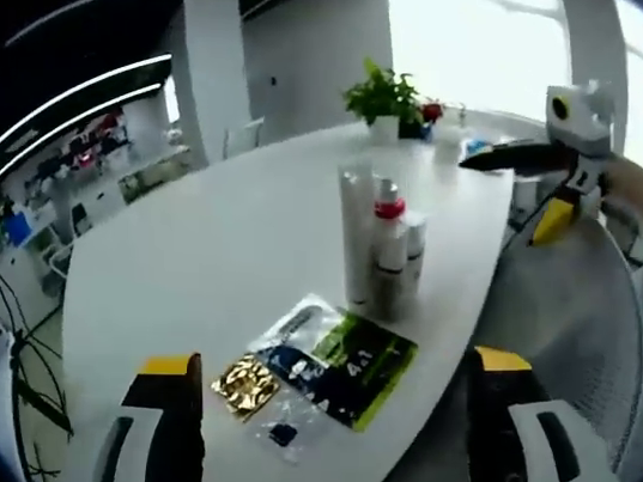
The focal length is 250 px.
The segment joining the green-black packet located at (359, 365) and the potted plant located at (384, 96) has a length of 1.07 m.
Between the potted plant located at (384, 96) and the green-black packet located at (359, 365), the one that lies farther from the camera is the potted plant.
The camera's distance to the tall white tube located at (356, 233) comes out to 0.22 m.
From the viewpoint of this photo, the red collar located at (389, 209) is 0.25 m away.
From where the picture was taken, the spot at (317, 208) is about 0.55 m away.
